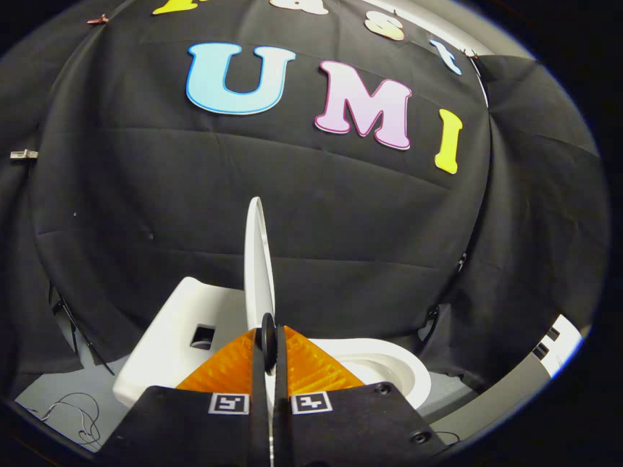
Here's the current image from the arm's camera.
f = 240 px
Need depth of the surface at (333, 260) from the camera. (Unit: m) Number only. 0.806
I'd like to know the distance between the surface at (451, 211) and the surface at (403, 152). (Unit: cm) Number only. 39.4
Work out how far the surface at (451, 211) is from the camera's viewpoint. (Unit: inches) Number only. 36.1
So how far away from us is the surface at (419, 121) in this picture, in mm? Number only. 743
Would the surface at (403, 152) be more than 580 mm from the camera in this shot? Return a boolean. true
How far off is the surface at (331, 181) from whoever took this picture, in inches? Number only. 28.3
